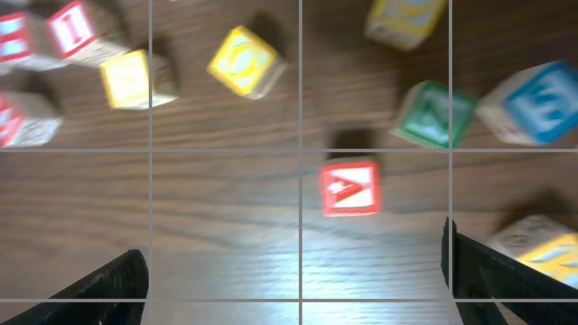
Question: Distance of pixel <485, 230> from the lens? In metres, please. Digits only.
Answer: 0.182

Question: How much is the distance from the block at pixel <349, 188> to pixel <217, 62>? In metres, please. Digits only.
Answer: 0.107

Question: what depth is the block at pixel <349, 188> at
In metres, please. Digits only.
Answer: 0.166

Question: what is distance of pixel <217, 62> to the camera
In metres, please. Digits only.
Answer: 0.174

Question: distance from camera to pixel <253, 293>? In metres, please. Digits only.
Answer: 0.222

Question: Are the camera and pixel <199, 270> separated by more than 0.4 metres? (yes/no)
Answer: No.

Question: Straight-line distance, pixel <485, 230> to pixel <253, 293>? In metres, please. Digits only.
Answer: 0.165

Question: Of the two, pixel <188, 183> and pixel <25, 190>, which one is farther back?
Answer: pixel <25, 190>

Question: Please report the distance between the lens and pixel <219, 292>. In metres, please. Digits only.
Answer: 0.228

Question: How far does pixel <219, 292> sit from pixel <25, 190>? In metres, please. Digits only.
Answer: 0.197

